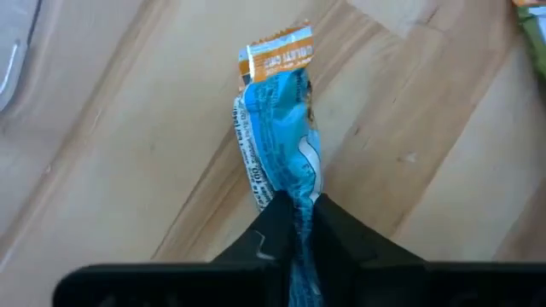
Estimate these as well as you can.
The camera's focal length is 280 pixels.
Question: Hey, which is nearer the camera, the spot at (x=198, y=112) or the blue bar at (x=277, y=146)?
Answer: blue bar at (x=277, y=146)

Question: What's the camera's distance to the spot at (x=427, y=55)? I need it in cm.
Answer: 11.8

Question: What is the distance between the camera and the spot at (x=270, y=49)? I need it in cm.
Answer: 9.0

Question: From this vantage point, how far off is the spot at (x=108, y=184)? I need it in cm.
Answer: 11.5

